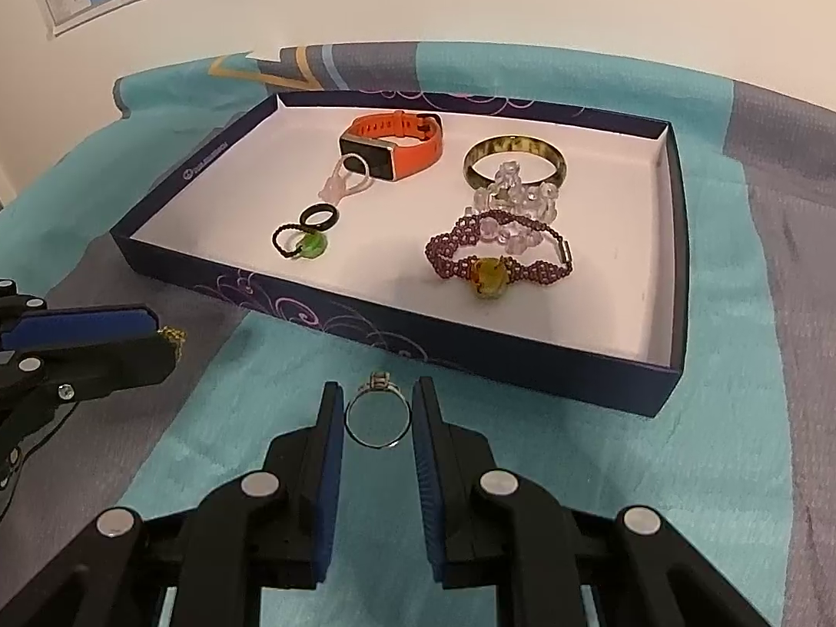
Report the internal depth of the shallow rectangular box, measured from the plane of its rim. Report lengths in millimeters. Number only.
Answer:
29
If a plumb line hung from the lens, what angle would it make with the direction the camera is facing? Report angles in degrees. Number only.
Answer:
41
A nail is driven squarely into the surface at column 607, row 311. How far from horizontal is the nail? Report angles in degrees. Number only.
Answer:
89
